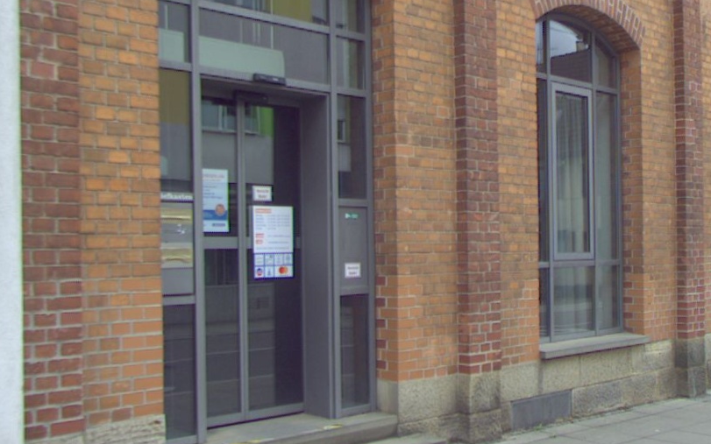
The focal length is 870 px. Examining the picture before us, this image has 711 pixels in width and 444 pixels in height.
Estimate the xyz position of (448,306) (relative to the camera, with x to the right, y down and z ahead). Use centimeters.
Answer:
(74, 64, 676)

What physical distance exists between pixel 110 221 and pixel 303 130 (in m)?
2.01

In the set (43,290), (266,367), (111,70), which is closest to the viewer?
(43,290)

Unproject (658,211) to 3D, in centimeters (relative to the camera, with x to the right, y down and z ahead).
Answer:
(315, -11, 883)

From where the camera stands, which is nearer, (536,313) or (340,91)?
(340,91)

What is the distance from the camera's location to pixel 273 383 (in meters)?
7.89

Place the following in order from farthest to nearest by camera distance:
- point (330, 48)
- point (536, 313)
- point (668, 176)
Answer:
point (668, 176)
point (536, 313)
point (330, 48)

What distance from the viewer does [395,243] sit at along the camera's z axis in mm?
6473

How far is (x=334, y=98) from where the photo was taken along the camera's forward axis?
6.35 m

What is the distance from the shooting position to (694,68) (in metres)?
9.16

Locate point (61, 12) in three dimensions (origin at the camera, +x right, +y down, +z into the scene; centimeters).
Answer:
(-153, -106, 472)

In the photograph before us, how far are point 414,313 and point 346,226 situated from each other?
799 mm

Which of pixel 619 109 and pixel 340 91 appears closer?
pixel 340 91

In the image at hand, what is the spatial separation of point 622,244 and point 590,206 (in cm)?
68

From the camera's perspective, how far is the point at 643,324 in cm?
870

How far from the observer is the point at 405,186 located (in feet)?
21.2

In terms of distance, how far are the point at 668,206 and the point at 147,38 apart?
19.5 ft

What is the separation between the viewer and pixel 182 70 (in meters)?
5.66

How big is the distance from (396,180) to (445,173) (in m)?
0.48

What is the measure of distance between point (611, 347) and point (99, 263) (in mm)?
5158

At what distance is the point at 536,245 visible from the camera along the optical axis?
7.49m

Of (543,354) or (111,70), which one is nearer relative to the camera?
(111,70)

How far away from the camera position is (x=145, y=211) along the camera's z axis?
202 inches
